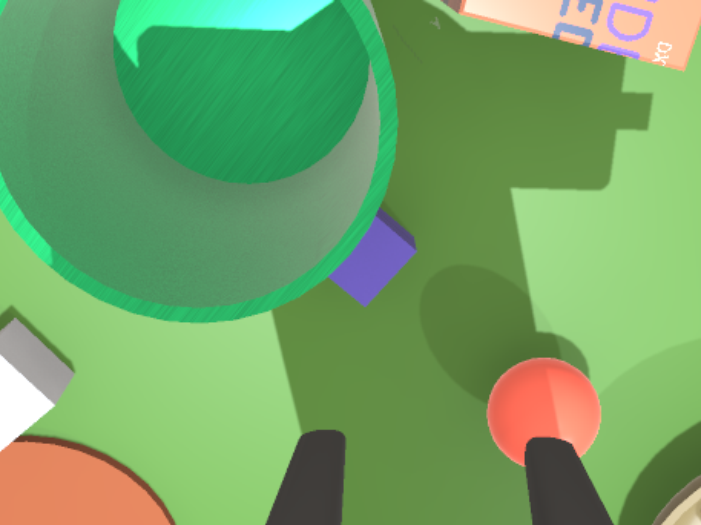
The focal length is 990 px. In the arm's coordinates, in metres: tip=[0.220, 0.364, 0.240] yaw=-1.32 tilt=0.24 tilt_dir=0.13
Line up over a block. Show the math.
Block: pixel (375, 258)
Going straight down, the gripper lands at: (392, 188)
Gap right in the image ≈ -0.005 m
Gap up in the image ≈ -0.015 m
Image right, in the arm's axes = (cos(yaw), sin(yaw)) = (cos(-1.32), sin(-1.32)) = (0.248, -0.969)
Image up, in the arm's axes = (-sin(yaw), cos(yaw)) = (0.969, 0.248)
Move = gap right * image right + gap up * image up = -0.005 * (0.248, -0.969) + (-0.015) * (0.969, 0.248) = (-0.016, 0.001) m
New position = tip + move = (0.220, 0.364) + (-0.016, 0.001) = (0.204, 0.365) m
Distance to move = sqrt((-0.016)^2 + 0.001^2) = 0.016 m
Lined up before the move (within 0.02 m)? 0.016 < 0.02, so yes
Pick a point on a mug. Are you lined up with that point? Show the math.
Mug: pixel (184, 143)
Going straight down, the gripper lands at: (392, 188)
Gap right in the image ≈ -0.056 m
Gap up in the image ≈ 0.011 m
Image right, in the arm's axes = (cos(yaw), sin(yaw)) = (cos(-1.32), sin(-1.32)) = (0.248, -0.969)
Image up, in the arm's axes = (-sin(yaw), cos(yaw)) = (0.969, 0.248)
Move = gap right * image right + gap up * image up = -0.056 * (0.248, -0.969) + 0.011 * (0.969, 0.248) = (-0.003, 0.057) m
New position = tip + move = (0.220, 0.364) + (-0.003, 0.057) = (0.217, 0.421) m
Distance to move = sqrt((-0.003)^2 + 0.057^2) = 0.057 m
Lined up (within 0.02 m)? 0.057 >= 0.02, so no
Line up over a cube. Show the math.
Cube: pixel (5, 386)
Going straight down, the gripper lands at: (392, 188)
Gap right in the image ≈ -0.104 m
Gap up in the image ≈ -0.052 m
Image right, in the arm's axes = (cos(yaw), sin(yaw)) = (cos(-1.32), sin(-1.32)) = (0.248, -0.969)
Image up, in the arm's axes = (-sin(yaw), cos(yaw)) = (0.969, 0.248)
Move = gap right * image right + gap up * image up = -0.104 * (0.248, -0.969) + (-0.052) * (0.969, 0.248) = (-0.076, 0.088) m
New position = tip + move = (0.220, 0.364) + (-0.076, 0.088) = (0.144, 0.452) m
Distance to move = sqrt((-0.076)^2 + 0.088^2) = 0.116 m
Lined up before the move (within 0.02 m)? 0.116 >= 0.02, so no
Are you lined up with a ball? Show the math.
Ball: pixel (542, 407)
Going straight down, the gripper lands at: (392, 188)
Gap right in the image ≈ 0.042 m
Gap up in the image ≈ -0.051 m
Image right, in the arm's axes = (cos(yaw), sin(yaw)) = (cos(-1.32), sin(-1.32)) = (0.248, -0.969)
Image up, in the arm's axes = (-sin(yaw), cos(yaw)) = (0.969, 0.248)
Move = gap right * image right + gap up * image up = 0.042 * (0.248, -0.969) + (-0.051) * (0.969, 0.248) = (-0.039, -0.053) m
New position = tip + move = (0.220, 0.364) + (-0.039, -0.053) = (0.181, 0.311) m
Distance to move = sqrt((-0.039)^2 + (-0.053)^2) = 0.066 m
Lined up (within 0.02 m)? 0.066 >= 0.02, so no
